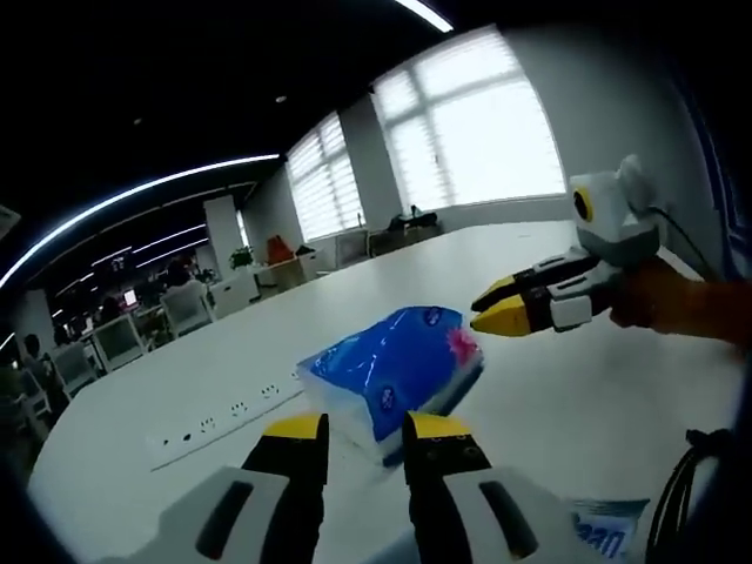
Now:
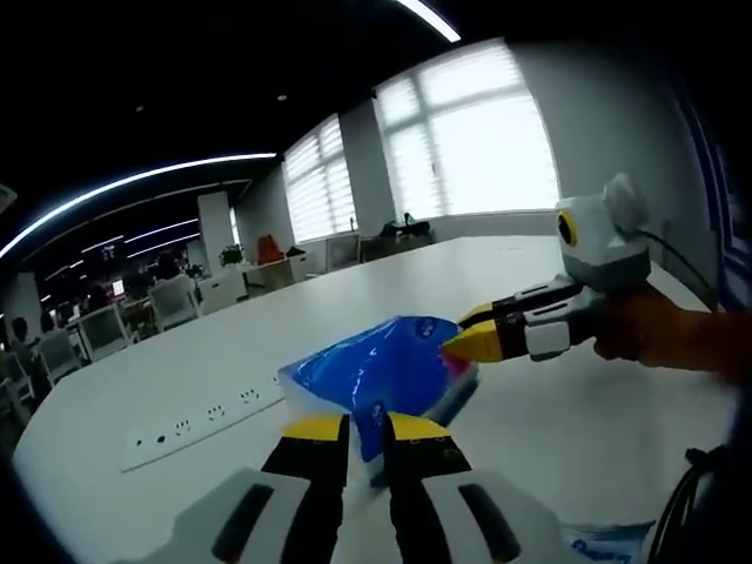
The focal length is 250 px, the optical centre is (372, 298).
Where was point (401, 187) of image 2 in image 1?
[405, 180]
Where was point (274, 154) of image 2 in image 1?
[277, 155]
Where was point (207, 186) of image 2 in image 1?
[212, 191]
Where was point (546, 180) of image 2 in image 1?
[550, 166]
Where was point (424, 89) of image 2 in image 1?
[422, 81]
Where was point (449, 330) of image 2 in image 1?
[454, 318]
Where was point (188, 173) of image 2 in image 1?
[193, 179]
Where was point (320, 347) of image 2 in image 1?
[333, 341]
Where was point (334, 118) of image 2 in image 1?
[334, 115]
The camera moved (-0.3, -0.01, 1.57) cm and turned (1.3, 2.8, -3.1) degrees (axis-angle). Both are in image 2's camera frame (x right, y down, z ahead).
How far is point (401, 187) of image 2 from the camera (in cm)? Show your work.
Same point in image 1: (405, 180)
Lens distortion: too large to triangulate
Depth by eye ≈ 259.3 cm
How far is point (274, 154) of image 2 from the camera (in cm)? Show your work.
Same point in image 1: (277, 155)
Lens distortion: too large to triangulate
Depth by eye ≈ 382.6 cm
